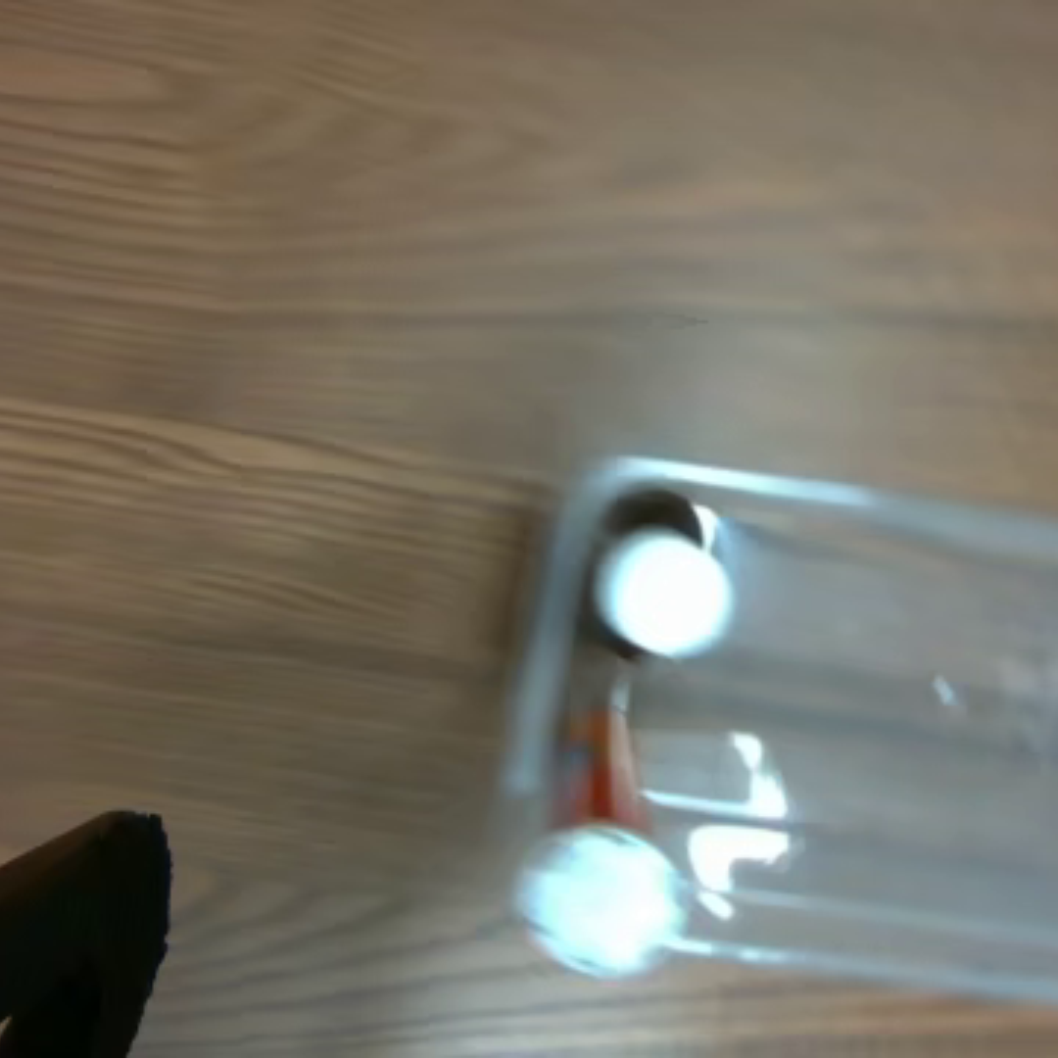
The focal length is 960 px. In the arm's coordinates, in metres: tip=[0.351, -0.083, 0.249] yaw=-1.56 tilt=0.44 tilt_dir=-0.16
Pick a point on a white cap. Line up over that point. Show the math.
White cap: pixel (665, 592)
Where the gripper would land: (559, 609)
Gap right in the image ≈ 0.024 m
Gap up in the image ≈ 0.017 m
Image right, in the arm's axes = (cos(yaw), sin(yaw)) = (cos(-1.56), sin(-1.56)) = (0.011, -1.000)
Image up, in the arm's axes = (-sin(yaw), cos(yaw)) = (1.000, 0.011)
Move = gap right × image right + gap up × image up = 0.024 × (0.011, -1.000) + 0.017 × (1.000, 0.011) = (0.017, -0.024) m
Goal = tip + move = (0.351, -0.083) + (0.017, -0.024) = (0.368, -0.107) m
Length of the move = √(0.017² + (-0.024)²) = 0.029 m
Lined up already (within 0.02 m)? 0.029 ≥ 0.02, so no
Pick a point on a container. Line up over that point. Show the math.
Container: pixel (959, 689)
Where the gripper would land: (559, 609)
Gap right in the image ≈ 0.152 m
Gap up in the image ≈ -0.030 m
Image right, in the arm's axes = (cos(yaw), sin(yaw)) = (cos(-1.56), sin(-1.56)) = (0.011, -1.000)
Image up, in the arm's axes = (-sin(yaw), cos(yaw)) = (1.000, 0.011)
Move = gap right × image right + gap up × image up = 0.152 × (0.011, -1.000) + (-0.030) × (1.000, 0.011) = (-0.028, -0.152) m
Goal = tip + move = (0.351, -0.083) + (-0.028, -0.152) = (0.323, -0.235) m
Length of the move = √((-0.028)² + (-0.152)²) = 0.155 m
Lined up already (within 0.02 m)? 0.155 ≥ 0.02, so no
